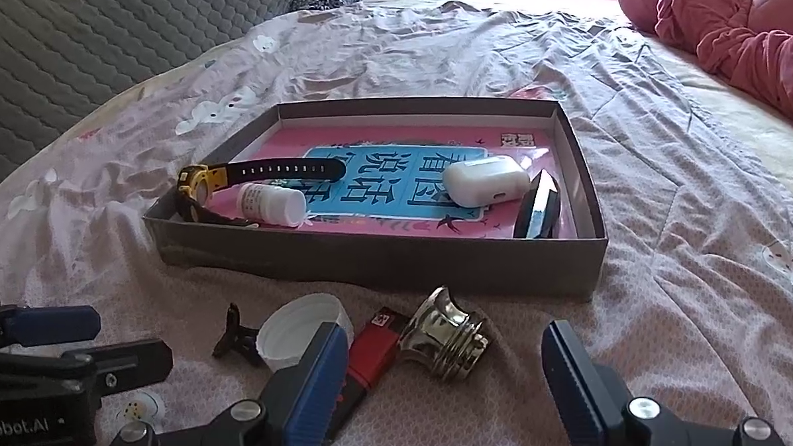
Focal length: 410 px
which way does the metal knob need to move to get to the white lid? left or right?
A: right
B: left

B: left

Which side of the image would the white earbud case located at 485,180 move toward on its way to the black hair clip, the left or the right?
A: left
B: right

A: left

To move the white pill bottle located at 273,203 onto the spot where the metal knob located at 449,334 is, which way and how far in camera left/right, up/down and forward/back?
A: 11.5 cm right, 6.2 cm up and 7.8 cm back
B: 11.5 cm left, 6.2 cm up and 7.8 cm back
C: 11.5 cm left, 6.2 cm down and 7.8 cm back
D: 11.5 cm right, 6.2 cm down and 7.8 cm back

D: 11.5 cm right, 6.2 cm down and 7.8 cm back

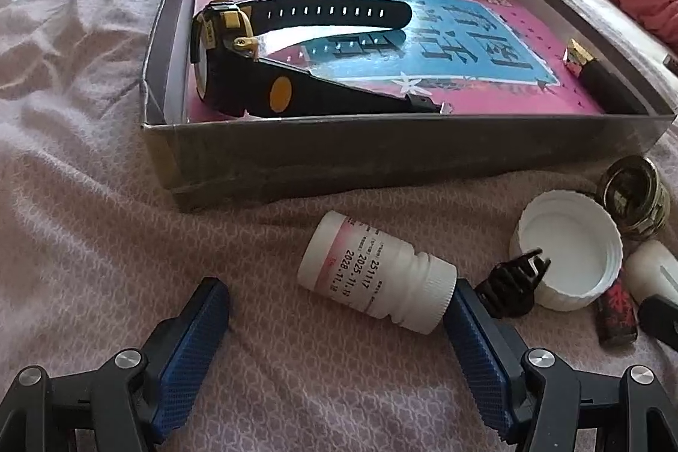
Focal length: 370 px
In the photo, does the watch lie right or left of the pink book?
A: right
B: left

B: left

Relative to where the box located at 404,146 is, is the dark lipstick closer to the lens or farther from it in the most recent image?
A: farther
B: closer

A: farther

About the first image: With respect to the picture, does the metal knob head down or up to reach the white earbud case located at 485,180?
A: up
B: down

A: up

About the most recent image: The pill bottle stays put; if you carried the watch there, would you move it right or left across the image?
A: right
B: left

A: right

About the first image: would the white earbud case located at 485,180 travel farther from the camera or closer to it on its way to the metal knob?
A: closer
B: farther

A: closer

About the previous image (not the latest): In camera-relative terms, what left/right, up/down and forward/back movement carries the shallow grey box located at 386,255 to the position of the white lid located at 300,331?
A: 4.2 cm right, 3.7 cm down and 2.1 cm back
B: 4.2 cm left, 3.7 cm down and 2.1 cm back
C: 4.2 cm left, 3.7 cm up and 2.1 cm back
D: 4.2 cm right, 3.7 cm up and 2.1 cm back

B: 4.2 cm left, 3.7 cm down and 2.1 cm back

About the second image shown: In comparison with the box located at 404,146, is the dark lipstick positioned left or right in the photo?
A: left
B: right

B: right

